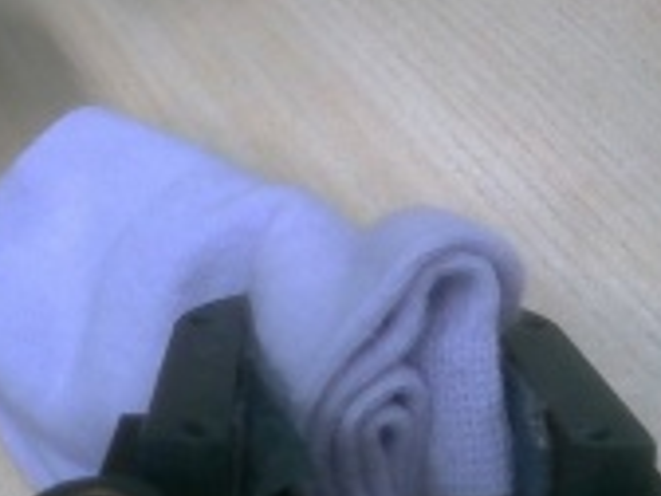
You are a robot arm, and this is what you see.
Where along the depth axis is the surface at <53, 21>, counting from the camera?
0.167 m

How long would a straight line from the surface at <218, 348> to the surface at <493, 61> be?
0.078 m

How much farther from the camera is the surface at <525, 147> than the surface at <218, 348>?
0.049 m

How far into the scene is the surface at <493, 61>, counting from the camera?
0.140 m

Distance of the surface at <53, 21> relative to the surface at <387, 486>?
0.122 m

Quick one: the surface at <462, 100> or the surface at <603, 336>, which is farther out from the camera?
the surface at <462, 100>

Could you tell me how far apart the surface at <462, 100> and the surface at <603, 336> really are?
0.044 m

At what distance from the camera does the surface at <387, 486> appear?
0.084 m

